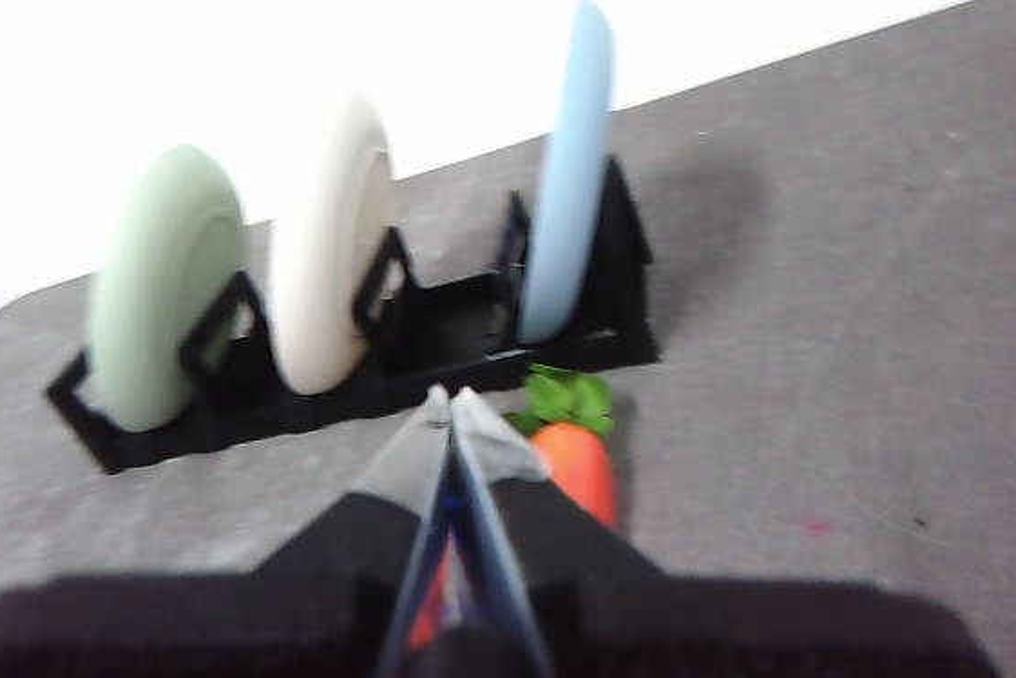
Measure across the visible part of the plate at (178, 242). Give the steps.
Physical size ≈ 17.6 cm
Edge pixels: (110, 420), (212, 160)
Size in pixels = √((212 − 110)² + (420 − 160)²) = 279 px
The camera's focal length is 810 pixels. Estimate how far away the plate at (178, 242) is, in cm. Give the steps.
Distance = focal length × physical size / size in pixels = 810 × 17.6 / 279 = 51.1 cm
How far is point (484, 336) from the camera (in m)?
0.527
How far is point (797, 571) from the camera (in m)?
0.313
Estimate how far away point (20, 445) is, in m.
0.684
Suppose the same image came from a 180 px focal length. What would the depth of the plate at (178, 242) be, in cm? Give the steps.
Distance = focal length × physical size / size in pixels = 180 × 17.6 / 279 = 11.4 cm
